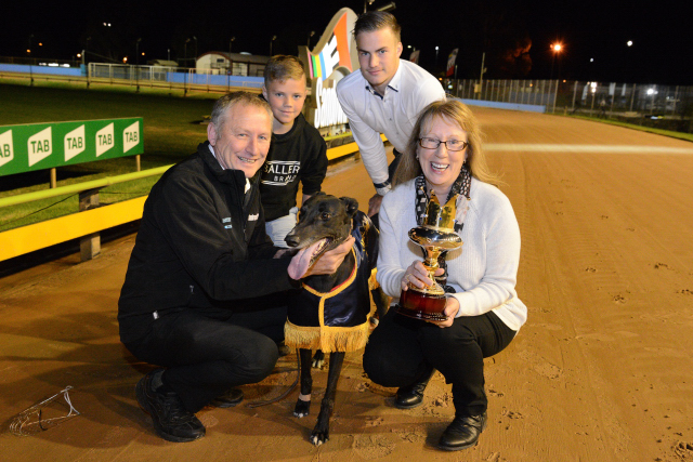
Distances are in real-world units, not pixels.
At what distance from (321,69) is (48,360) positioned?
9.59 metres

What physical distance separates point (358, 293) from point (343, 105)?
1815 millimetres

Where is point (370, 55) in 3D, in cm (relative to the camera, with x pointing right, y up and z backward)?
(15, 110, -357)

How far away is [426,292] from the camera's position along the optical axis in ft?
7.91

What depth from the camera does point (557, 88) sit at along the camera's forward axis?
132 ft

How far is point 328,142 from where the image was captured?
11.9 meters

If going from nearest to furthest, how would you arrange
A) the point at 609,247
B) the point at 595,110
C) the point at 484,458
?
the point at 484,458 → the point at 609,247 → the point at 595,110

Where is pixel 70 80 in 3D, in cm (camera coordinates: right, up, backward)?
(-2153, 1176, -4428)

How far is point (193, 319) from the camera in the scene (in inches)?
104

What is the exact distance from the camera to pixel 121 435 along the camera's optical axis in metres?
2.66

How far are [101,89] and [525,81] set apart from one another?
31004 mm

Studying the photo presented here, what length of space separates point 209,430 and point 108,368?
92 cm

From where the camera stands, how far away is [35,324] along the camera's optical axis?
3.82 m

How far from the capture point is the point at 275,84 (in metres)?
3.83

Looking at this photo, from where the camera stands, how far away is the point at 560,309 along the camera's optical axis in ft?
14.5

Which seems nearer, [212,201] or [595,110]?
[212,201]

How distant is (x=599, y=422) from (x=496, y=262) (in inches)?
40.6

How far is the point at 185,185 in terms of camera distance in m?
2.52

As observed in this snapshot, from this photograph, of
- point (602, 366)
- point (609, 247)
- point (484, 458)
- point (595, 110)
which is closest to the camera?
point (484, 458)

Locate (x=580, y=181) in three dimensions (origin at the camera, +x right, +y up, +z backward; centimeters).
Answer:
(427, 91, -1032)

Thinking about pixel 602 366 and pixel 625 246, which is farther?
pixel 625 246

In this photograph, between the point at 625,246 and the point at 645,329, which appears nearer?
the point at 645,329

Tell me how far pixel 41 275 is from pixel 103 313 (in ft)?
3.74
